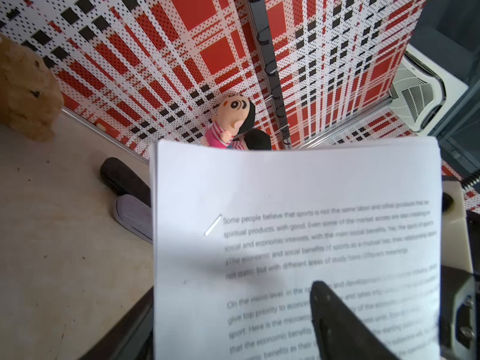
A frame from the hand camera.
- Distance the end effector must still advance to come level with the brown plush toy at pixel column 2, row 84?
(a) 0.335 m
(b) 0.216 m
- b
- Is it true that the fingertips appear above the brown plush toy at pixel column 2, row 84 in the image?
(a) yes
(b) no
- b
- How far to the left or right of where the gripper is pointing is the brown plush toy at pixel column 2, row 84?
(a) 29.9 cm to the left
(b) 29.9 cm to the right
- a
